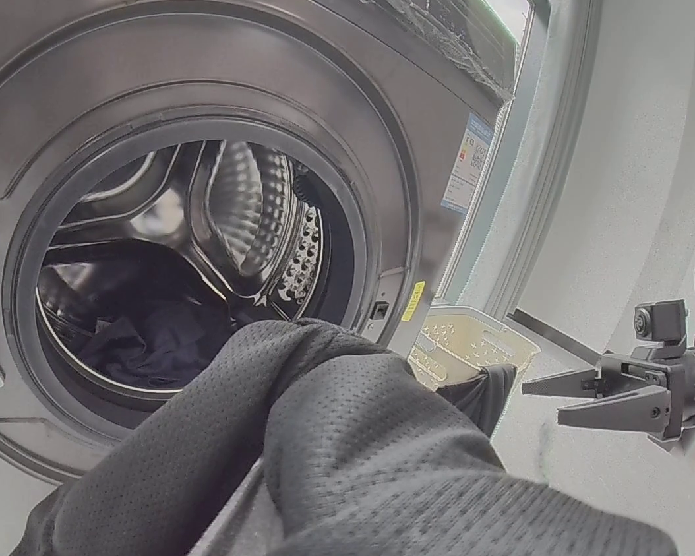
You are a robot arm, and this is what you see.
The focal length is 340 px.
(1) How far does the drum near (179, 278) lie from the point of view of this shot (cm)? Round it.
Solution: 52
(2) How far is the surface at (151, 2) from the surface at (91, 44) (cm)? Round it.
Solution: 4
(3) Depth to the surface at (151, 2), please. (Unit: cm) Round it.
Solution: 14
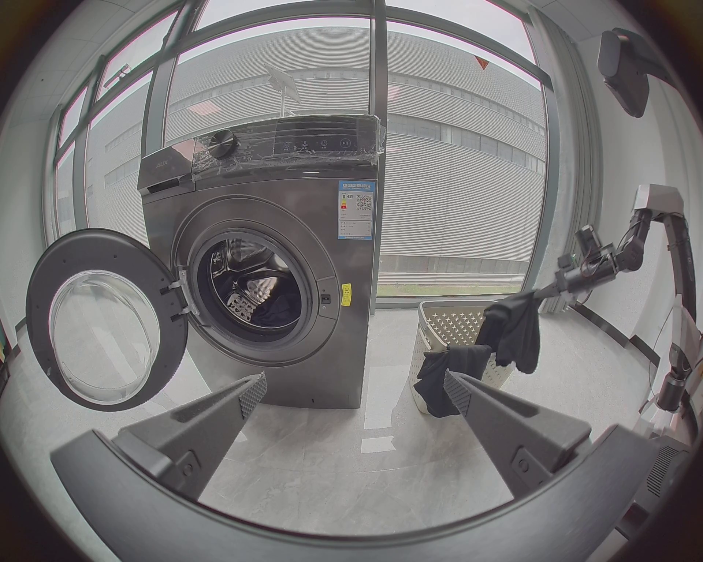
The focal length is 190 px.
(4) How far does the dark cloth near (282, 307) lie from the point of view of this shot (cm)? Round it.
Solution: 61
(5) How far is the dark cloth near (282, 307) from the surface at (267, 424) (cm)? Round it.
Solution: 42
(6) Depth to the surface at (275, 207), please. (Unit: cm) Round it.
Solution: 34
